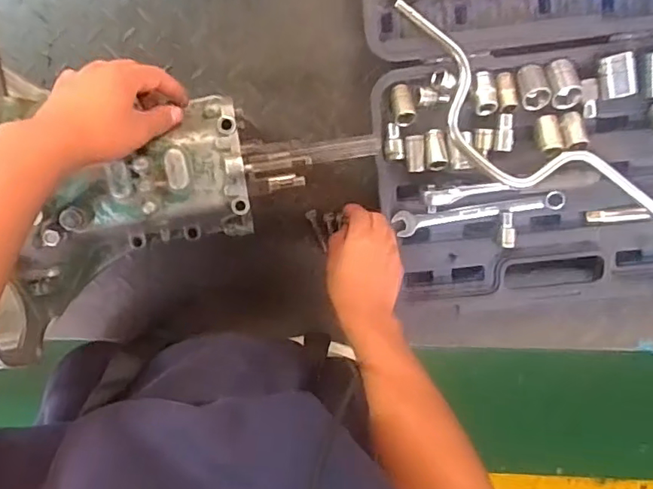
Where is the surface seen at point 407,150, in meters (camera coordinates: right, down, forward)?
(0.090, -0.105, 0.609)

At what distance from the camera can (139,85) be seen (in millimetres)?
448

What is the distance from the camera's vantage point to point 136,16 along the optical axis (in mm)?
614

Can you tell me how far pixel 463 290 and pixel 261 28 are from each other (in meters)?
0.386

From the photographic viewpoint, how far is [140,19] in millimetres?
614

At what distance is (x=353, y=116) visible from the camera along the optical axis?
636 mm

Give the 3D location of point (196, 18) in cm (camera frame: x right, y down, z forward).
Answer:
(-14.9, -25.7, 61.8)

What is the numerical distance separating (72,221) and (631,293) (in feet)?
2.054

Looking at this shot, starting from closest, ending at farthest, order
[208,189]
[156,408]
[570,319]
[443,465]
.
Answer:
1. [156,408]
2. [443,465]
3. [208,189]
4. [570,319]

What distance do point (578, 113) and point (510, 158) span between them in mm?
87

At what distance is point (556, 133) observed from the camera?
1.996 ft

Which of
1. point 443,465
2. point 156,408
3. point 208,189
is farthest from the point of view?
point 208,189

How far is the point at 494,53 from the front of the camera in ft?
1.988

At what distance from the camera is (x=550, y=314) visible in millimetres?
679

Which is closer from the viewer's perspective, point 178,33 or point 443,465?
point 443,465

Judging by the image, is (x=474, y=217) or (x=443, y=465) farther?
(x=474, y=217)

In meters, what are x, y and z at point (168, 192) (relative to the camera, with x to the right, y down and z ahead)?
(-0.139, -0.046, 0.472)

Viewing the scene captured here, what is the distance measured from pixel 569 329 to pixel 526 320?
0.190 feet

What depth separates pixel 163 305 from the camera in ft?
2.221

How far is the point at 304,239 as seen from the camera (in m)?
0.657

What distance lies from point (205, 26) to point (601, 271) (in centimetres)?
54.4

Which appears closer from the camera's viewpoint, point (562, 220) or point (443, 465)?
point (443, 465)

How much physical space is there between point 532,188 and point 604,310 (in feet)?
0.622
